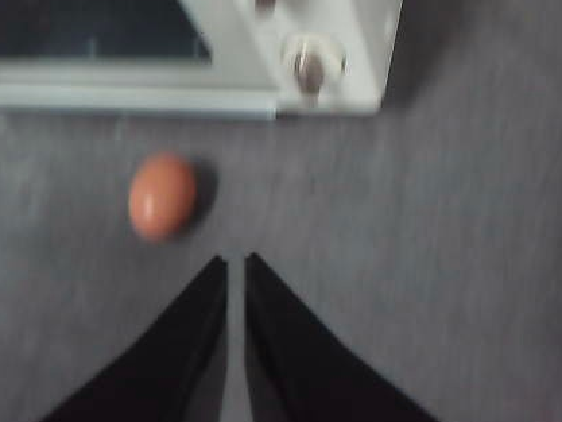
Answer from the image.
- claw tip to the egg distance: 27.0 cm.
